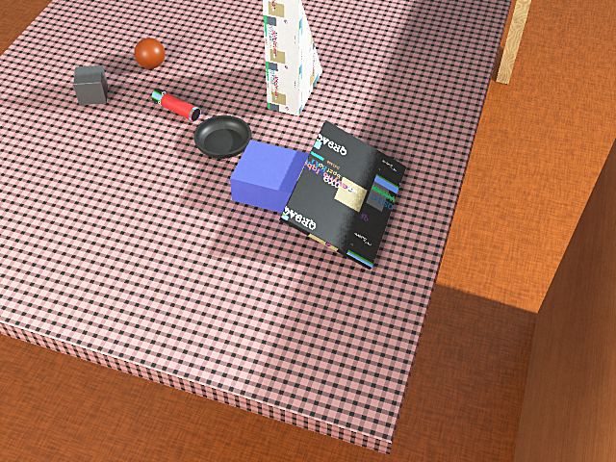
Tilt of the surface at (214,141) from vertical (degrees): 90°
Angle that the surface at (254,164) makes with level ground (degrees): 0°
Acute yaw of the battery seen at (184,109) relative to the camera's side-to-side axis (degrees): 34°
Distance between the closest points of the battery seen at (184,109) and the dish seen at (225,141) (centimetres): 1.9 centimeters
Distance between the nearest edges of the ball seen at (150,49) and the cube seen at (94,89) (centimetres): 4.6 centimeters
